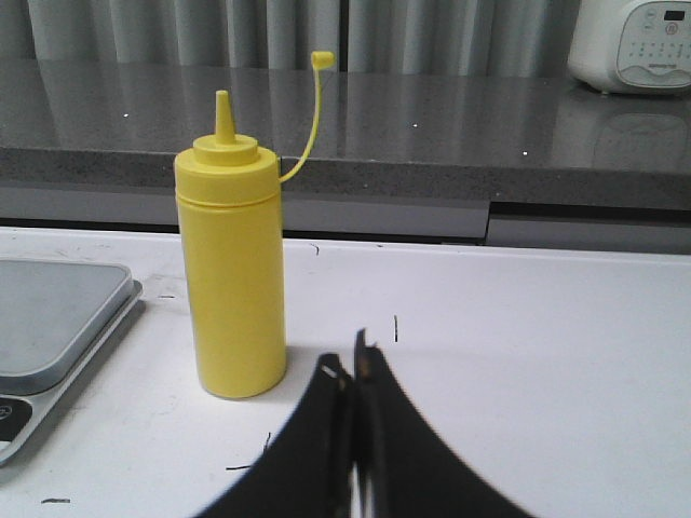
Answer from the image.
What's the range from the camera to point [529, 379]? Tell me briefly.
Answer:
Relative to the camera, point [529, 379] sits at a depth of 39.4 cm.
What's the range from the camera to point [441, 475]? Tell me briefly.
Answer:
Relative to the camera, point [441, 475] sits at a depth of 6.9 cm.
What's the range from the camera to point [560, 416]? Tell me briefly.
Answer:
Relative to the camera, point [560, 416] sits at a depth of 36.1 cm.
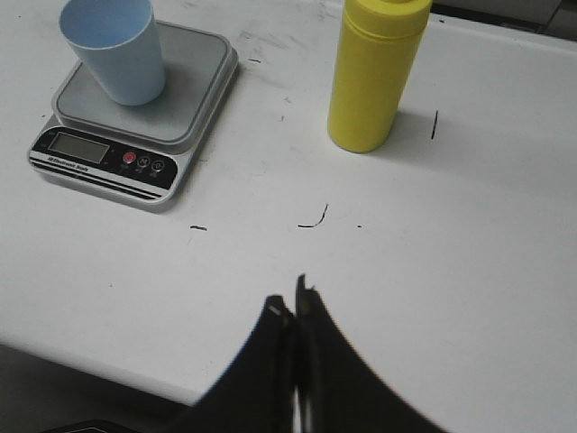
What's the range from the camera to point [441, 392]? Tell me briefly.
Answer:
Relative to the camera, point [441, 392] sits at a depth of 34.5 cm.
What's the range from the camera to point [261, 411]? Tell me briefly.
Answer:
Relative to the camera, point [261, 411] sits at a depth of 6.5 cm.
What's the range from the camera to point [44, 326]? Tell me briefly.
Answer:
Relative to the camera, point [44, 326] sits at a depth of 36.7 cm.
